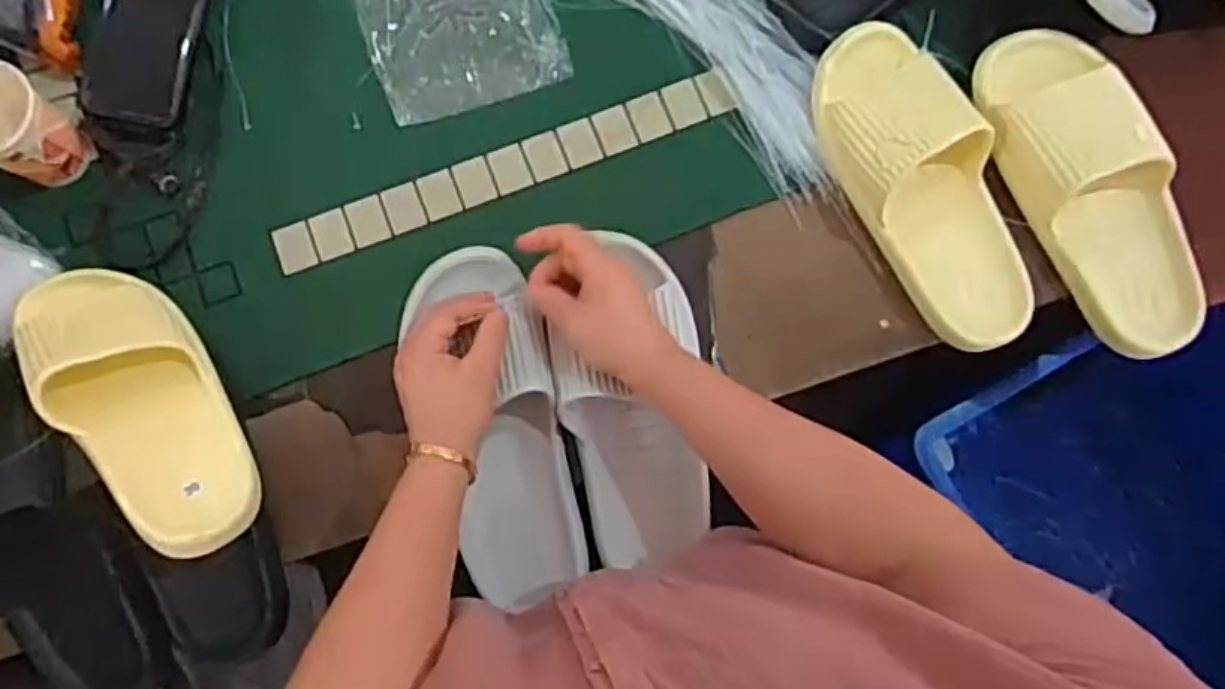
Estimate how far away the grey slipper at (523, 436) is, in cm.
61.6
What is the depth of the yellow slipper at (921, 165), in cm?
61.6
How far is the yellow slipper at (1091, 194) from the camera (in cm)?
61.3
